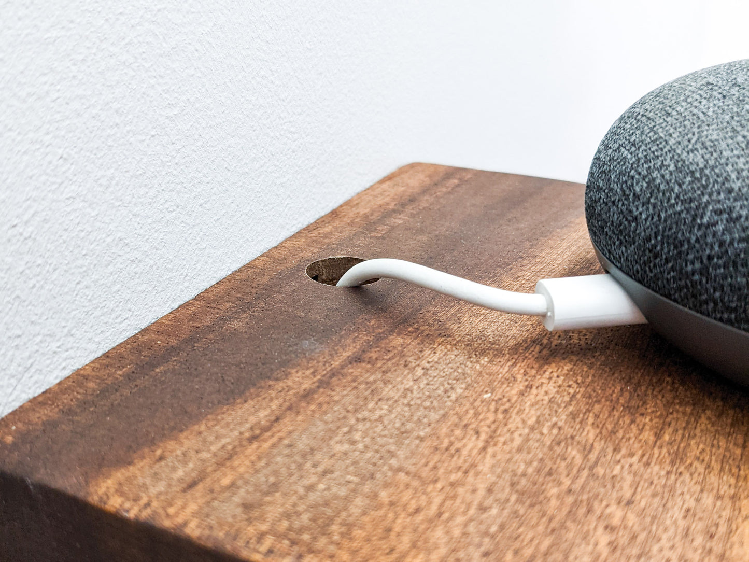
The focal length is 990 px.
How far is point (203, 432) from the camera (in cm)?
12.5
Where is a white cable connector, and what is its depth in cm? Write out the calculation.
Location: (543, 303)
Edge pixels: (348, 271), (642, 314)
Size in pixels = √((642 − 348)² + (314 − 271)²) = 297 px
True size ≈ 4.2 cm
Distance from the camera = focal length × true size / size in pixels = 990 × 4.2 / 297 = 14.0 cm
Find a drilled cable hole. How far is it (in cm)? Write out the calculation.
Location: (333, 270)
Edge pixels: (305, 270), (378, 277)
Size in pixels = √((378 − 305)² + (277 − 270)²) = 73 px
True size ≈ 1.3 cm
Distance from the camera = focal length × true size / size in pixels = 990 × 1.3 / 73 = 17.6 cm
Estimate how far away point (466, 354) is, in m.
0.140
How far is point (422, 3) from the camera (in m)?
0.219
